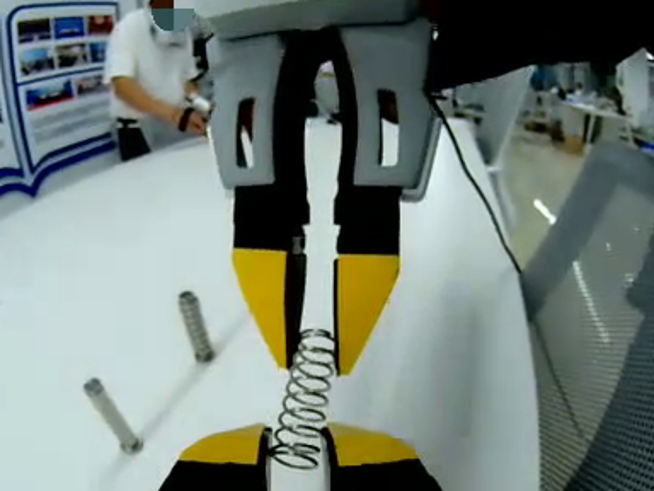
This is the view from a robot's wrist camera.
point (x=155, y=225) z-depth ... 52.2 cm.
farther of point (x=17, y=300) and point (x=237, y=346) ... Point (x=17, y=300).
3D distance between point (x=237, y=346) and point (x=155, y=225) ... 34.2 cm.
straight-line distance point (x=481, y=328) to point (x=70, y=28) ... 280.1 cm.
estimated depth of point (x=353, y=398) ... 21.8 cm.
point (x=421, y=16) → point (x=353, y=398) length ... 21.1 cm.
